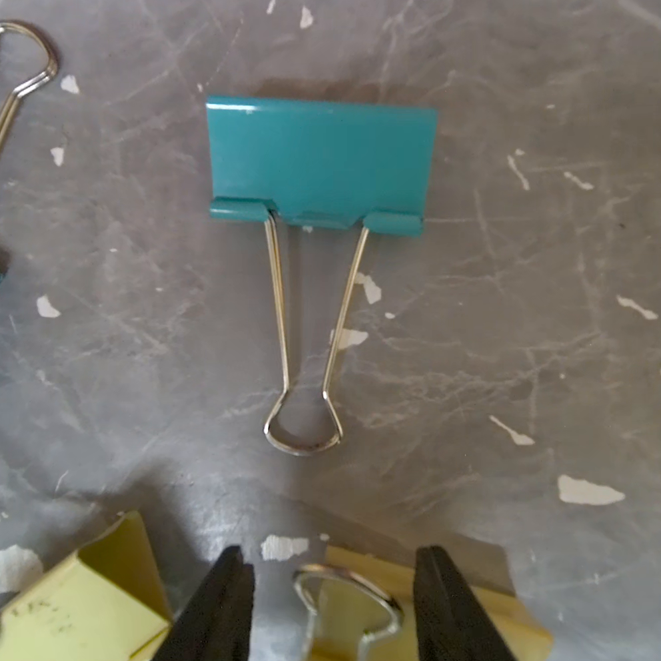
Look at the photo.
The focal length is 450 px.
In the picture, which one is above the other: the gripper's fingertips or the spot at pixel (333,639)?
The gripper's fingertips appear above the spot at pixel (333,639) in the picture.
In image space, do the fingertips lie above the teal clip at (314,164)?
No.
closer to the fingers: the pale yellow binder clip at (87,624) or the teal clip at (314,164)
Closest is the pale yellow binder clip.
